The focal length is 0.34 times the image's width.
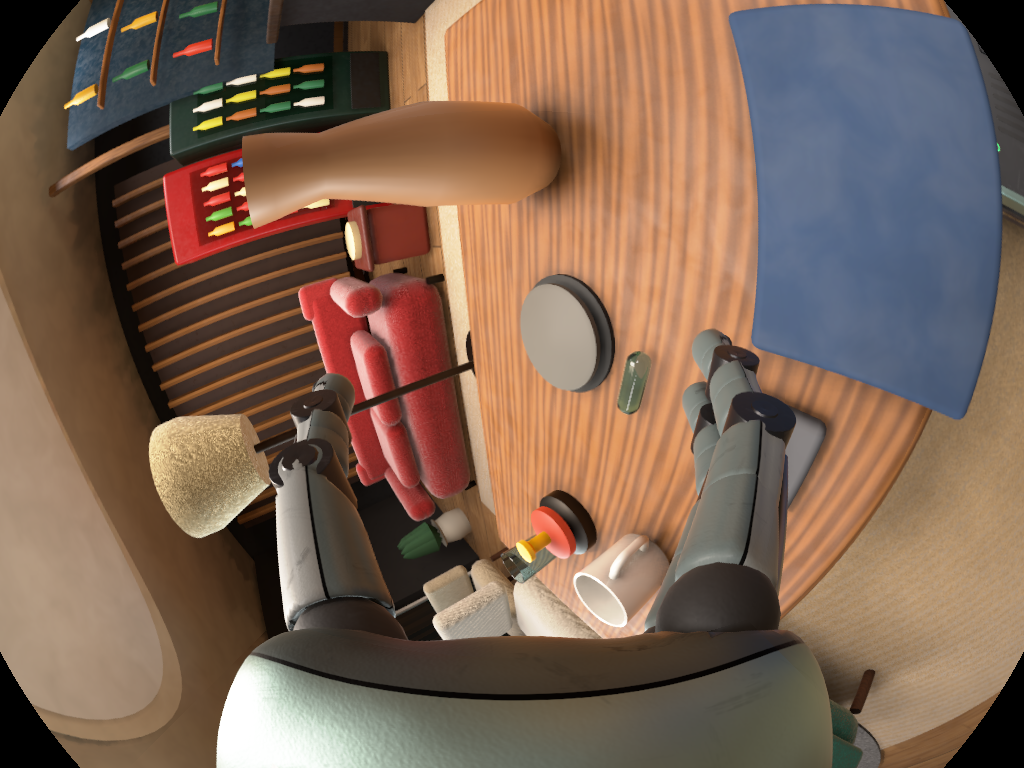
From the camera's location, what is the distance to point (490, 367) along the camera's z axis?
558 millimetres

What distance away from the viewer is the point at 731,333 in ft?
0.749

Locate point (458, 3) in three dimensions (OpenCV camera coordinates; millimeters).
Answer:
(-299, -2127, 1085)

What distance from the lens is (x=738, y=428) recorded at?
0.064 meters

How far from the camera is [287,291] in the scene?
3.010 metres

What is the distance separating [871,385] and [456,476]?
10.130 feet

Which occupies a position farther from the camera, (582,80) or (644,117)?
(582,80)

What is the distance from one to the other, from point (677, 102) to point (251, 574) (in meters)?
6.364

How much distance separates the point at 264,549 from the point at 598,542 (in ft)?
20.202

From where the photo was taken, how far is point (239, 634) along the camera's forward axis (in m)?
2.434

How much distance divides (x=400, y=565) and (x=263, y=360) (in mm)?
3234

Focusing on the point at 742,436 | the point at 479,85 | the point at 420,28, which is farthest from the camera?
the point at 420,28

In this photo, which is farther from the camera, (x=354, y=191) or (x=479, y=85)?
(x=479, y=85)

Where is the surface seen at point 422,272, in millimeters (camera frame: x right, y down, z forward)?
(-713, -888, 2617)

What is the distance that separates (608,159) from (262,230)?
9.280ft

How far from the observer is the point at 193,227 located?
162.6 cm

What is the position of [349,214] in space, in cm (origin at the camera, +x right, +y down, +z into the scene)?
(-117.9, -123.0, 213.2)

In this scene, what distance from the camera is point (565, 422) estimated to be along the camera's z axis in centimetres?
44.4

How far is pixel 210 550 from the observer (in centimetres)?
290.0

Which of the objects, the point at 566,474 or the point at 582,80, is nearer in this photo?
the point at 582,80

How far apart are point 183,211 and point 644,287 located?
3.074m

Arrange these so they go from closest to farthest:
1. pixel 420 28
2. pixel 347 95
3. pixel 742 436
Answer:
1. pixel 742 436
2. pixel 420 28
3. pixel 347 95

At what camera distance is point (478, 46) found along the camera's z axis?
0.978ft
